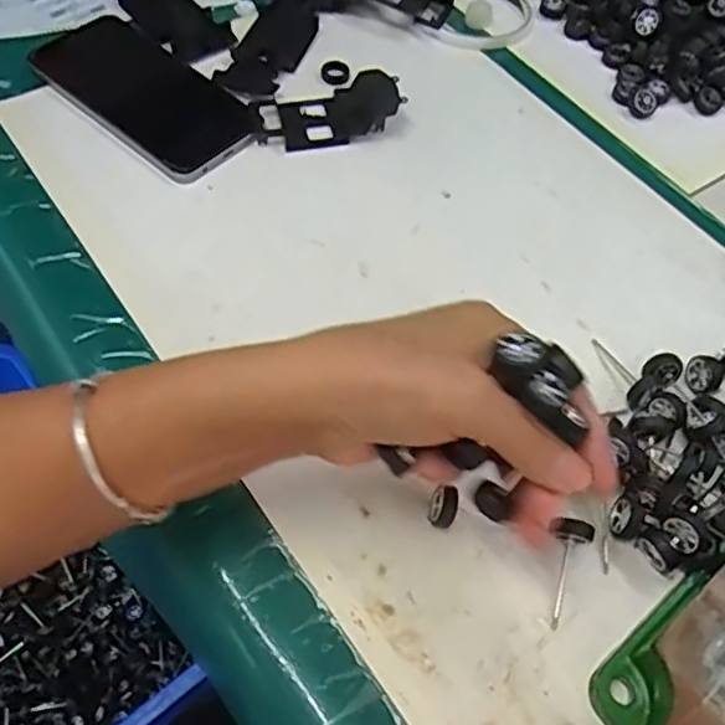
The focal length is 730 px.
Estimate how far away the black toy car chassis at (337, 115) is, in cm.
47.9
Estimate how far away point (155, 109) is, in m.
0.484
